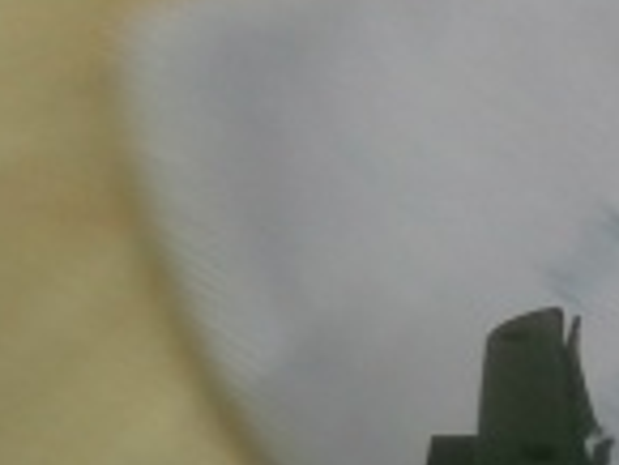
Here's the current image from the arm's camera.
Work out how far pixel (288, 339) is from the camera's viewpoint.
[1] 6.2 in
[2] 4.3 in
[1] 6.2 in
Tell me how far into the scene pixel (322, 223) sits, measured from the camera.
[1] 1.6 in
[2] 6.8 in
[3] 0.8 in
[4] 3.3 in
[2] 6.8 in
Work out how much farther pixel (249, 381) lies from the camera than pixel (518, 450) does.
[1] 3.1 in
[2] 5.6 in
[1] 3.1 in
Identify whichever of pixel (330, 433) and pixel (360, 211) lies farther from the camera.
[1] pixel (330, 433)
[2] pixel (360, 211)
[2] pixel (360, 211)
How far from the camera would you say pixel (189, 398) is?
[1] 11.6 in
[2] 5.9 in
[2] 5.9 in
